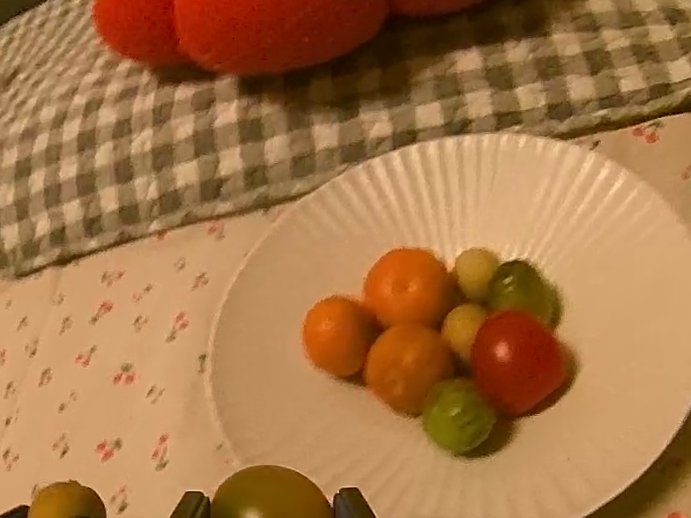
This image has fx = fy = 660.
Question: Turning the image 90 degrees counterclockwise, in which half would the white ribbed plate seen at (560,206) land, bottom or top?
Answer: top

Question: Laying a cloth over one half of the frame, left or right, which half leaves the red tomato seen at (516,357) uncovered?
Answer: left

